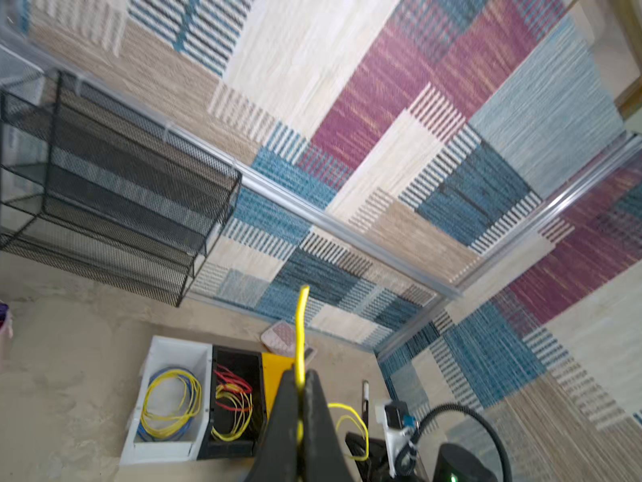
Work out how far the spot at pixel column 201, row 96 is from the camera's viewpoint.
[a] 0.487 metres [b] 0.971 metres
a
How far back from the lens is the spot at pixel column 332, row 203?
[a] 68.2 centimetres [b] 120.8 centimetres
a
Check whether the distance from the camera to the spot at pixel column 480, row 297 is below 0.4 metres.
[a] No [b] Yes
a
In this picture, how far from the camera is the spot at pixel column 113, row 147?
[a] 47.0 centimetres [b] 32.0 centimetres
a
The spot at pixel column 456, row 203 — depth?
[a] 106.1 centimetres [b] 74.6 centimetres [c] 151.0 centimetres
b
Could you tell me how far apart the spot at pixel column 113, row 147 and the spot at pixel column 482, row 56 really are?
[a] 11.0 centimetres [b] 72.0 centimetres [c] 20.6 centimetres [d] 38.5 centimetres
b
